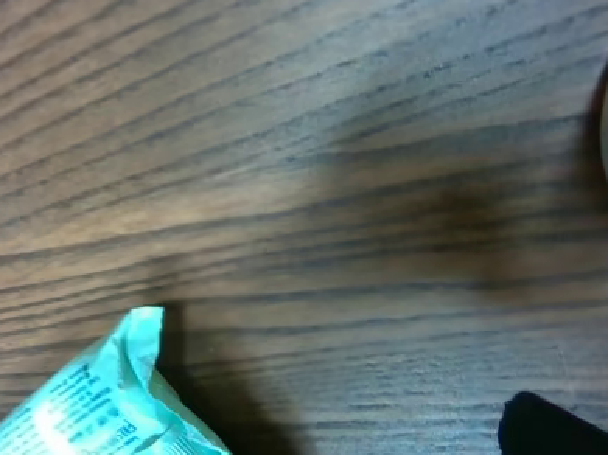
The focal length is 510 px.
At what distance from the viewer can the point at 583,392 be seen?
0.414ft

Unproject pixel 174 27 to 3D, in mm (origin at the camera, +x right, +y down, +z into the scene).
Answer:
(-34, -53, 132)

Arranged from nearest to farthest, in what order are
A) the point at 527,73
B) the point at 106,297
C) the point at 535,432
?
the point at 535,432
the point at 527,73
the point at 106,297

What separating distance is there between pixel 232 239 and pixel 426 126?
58 millimetres

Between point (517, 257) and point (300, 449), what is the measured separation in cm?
8.0

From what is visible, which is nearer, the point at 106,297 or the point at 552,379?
the point at 552,379

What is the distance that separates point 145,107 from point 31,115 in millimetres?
39

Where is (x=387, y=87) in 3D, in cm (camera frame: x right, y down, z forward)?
(2.0, -3.4, 12.4)

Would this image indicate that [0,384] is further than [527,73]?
Yes

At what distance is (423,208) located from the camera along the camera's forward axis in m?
0.127

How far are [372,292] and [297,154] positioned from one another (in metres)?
0.041

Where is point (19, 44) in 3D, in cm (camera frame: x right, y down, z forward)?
(-8.4, -5.4, 14.2)

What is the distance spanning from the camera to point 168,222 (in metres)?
0.142

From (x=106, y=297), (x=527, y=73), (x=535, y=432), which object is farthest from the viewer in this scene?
(x=106, y=297)

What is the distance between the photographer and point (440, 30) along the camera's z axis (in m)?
0.119

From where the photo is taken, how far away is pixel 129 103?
138 mm

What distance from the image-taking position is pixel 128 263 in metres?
0.147

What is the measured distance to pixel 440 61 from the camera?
12.0 cm

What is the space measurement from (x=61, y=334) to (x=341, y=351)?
0.297 ft

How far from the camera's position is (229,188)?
0.136 meters

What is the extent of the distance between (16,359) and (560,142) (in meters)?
0.173

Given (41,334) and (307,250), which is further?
(41,334)

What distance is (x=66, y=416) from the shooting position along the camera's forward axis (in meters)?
0.127
